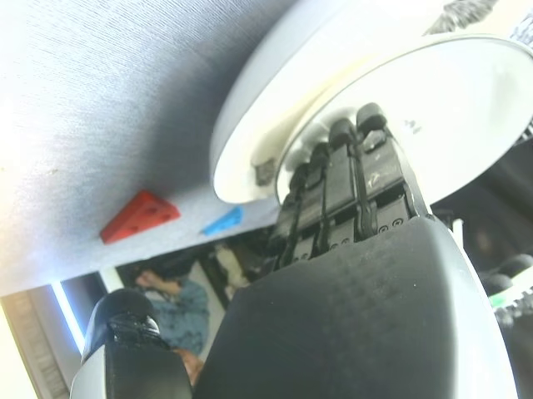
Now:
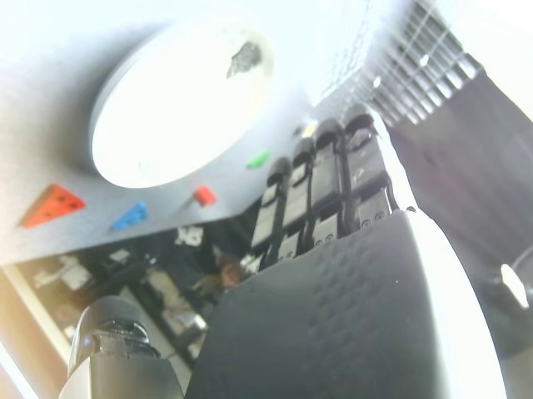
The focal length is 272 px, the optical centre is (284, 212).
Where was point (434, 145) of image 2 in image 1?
out of view
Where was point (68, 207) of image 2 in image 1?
[160, 218]
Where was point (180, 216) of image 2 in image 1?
[270, 217]
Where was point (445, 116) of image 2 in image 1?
out of view
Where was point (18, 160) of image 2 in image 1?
[97, 164]
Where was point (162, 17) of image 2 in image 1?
out of view
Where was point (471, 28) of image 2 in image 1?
out of view
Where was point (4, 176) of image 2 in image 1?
[76, 186]
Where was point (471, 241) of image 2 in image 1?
out of view
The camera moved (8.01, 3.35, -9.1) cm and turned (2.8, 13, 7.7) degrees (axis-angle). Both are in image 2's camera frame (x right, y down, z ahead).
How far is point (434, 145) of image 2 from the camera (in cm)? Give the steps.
Same point in image 1: out of view, so can't triangulate
Estimated depth ≈ 87.2 cm
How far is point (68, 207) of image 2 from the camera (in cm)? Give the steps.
Same point in image 1: (160, 218)
Lens distortion: small
With the camera's turn undone = (160, 218) rotated by (-2.8, -13, -7.7) degrees = (78, 257)
Parallax in y = 257 − 207 = 50 px
Pixels from centre = 257 − 212 = 45 px
Depth = (focal length × move down − pixels from centre × move ahead) / parallax = (272 × 3.35 − 45 × (-9.1)) / 50 = (911.2 − (-409.5)) / 50 = 1320.7 / 50 = 26.4 cm
